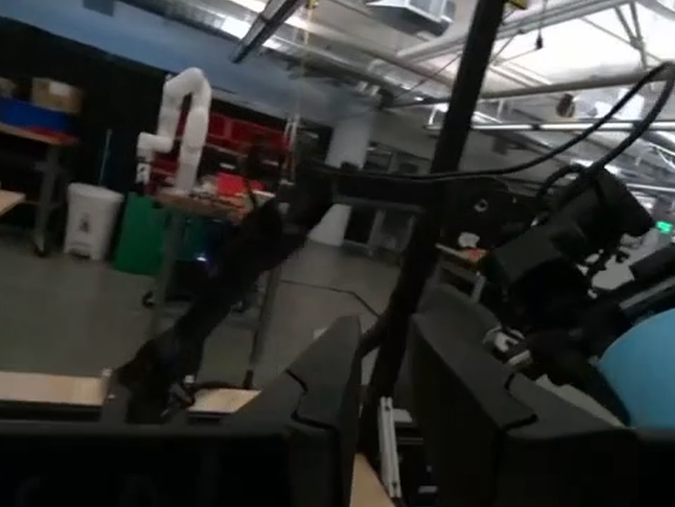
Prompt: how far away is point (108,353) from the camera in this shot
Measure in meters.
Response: 2.58

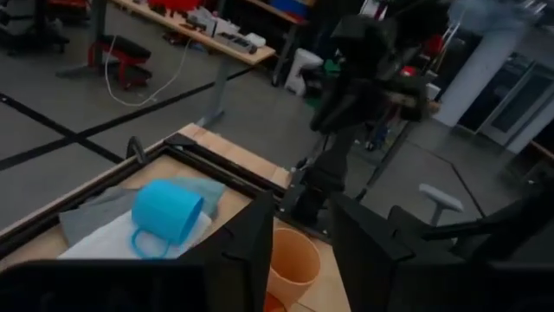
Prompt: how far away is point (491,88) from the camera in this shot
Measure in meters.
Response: 4.91

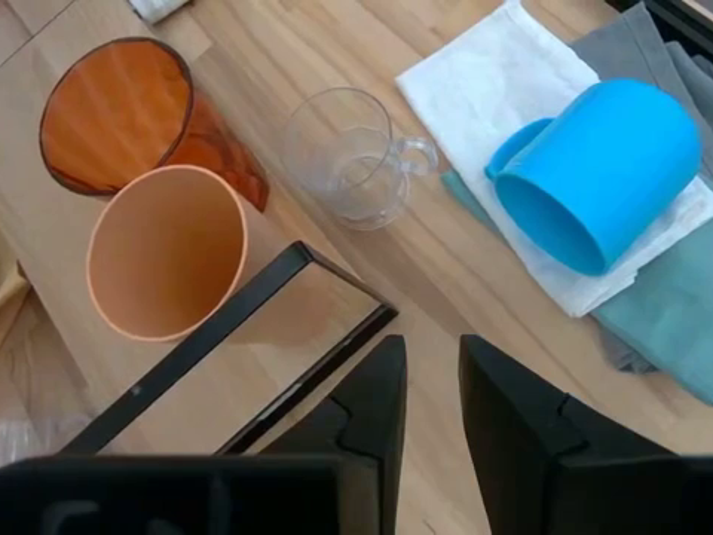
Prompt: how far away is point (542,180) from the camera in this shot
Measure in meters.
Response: 0.24

